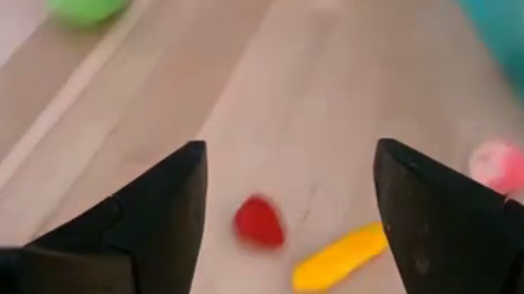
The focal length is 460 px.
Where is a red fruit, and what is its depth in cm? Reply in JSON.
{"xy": [257, 220], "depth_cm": 22.1}
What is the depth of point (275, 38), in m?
0.313
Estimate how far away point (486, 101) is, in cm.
28.8
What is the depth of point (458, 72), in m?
0.301
